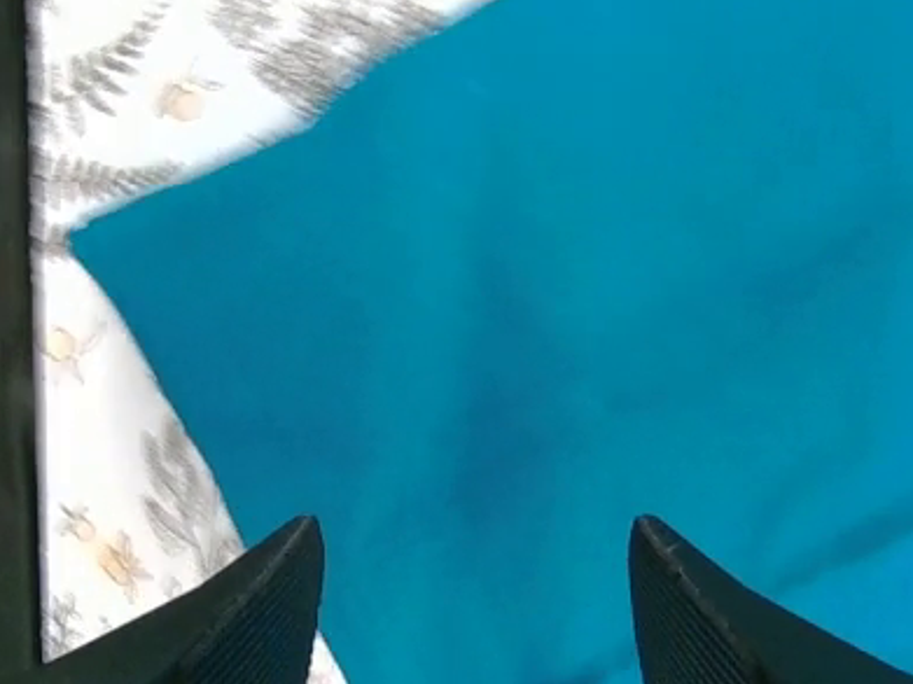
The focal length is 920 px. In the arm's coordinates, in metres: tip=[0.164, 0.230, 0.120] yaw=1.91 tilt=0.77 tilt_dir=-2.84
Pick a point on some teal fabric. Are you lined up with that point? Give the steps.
Teal fabric: pixel (795, 232)
Going straight down, the gripper lands at: (466, 450)
Error right in the image ~ 0.087 m
Error up in the image ~ 0.058 m
Image right, in the arm's axes = (cos(yaw), sin(yaw)) = (cos(1.91), sin(1.91)) = (-0.333, 0.943)
Image up, in the arm's axes = (-sin(yaw), cos(yaw)) = (-0.943, -0.333)
Move = error right * image right + error up * image up = 0.087 * (-0.333, 0.943) + 0.058 * (-0.943, -0.333) = (-0.084, 0.063) m
Goal = tip + move = (0.164, 0.230) + (-0.084, 0.063) = (0.080, 0.293) m
Length of the move = sqrt((-0.084)**2 + 0.063**2) = 0.105 m
Lined up (within 0.02 m)? 0.105 >= 0.02, so no
